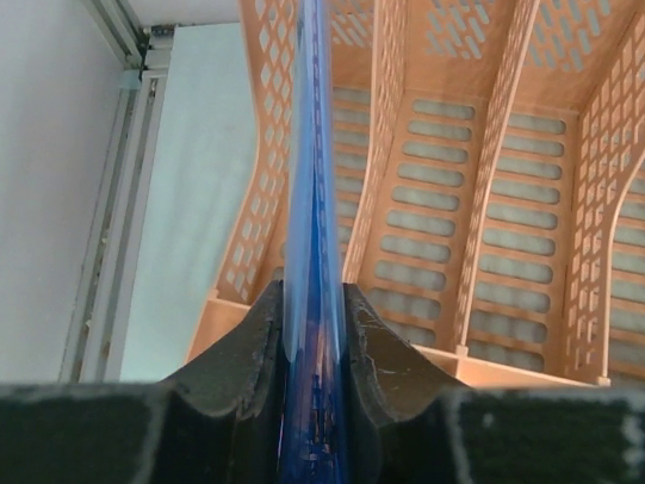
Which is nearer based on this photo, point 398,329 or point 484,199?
point 484,199

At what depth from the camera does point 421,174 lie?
0.45 m

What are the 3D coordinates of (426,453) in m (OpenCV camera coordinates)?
(0.008, 0.017, 0.041)

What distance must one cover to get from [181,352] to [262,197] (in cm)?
14.2

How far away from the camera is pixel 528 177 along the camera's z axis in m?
0.44

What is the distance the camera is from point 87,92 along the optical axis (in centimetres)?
50.9

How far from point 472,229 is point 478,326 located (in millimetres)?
78

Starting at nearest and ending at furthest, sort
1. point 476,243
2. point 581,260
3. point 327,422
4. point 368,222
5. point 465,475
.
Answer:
point 465,475 < point 327,422 < point 476,243 < point 581,260 < point 368,222

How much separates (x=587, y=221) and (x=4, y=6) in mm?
476

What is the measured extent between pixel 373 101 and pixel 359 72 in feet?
0.57

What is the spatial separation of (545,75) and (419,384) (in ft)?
1.37

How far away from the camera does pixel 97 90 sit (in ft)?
1.72

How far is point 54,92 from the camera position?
18.03 inches

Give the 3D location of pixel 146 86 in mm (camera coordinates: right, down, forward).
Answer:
(-194, -171, 559)

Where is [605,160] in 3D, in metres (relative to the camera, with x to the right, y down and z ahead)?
(0.203, -0.059, 0.363)

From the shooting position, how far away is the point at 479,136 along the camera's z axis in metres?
0.45

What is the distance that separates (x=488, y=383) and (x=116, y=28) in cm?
50.9

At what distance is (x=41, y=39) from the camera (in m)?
0.44

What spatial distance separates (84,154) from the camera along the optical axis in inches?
19.75

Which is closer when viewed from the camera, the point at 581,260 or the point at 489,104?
the point at 581,260

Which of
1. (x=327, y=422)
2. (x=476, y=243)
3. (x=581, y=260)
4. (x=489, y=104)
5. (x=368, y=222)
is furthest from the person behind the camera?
(x=489, y=104)

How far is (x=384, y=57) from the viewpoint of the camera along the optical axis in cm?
31.7

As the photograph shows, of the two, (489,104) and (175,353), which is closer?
(175,353)
